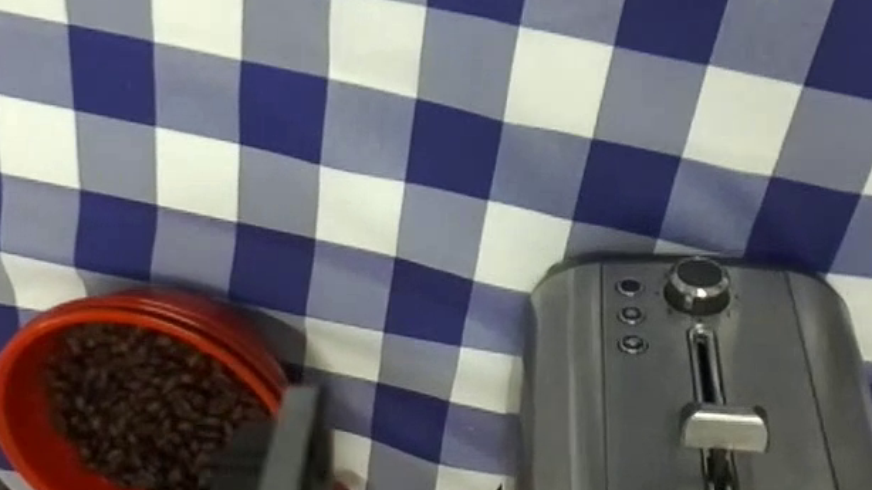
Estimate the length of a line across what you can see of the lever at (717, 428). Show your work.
True span ≈ 2.9 cm
Edge pixels: (682, 426), (767, 431)
Span in pixels = √((767 - 682)² + (431 - 426)²) = 85 px
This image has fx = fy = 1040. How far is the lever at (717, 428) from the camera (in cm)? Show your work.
Depth = focal length · true span / span in pixels = 1040 · 2.9 / 85 = 35.5 cm
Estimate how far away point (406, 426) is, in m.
0.578
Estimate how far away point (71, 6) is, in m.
0.468
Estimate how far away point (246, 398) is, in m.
0.544
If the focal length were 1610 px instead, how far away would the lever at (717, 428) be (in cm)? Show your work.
Depth = focal length · true span / span in pixels = 1610 · 2.9 / 85 = 54.9 cm
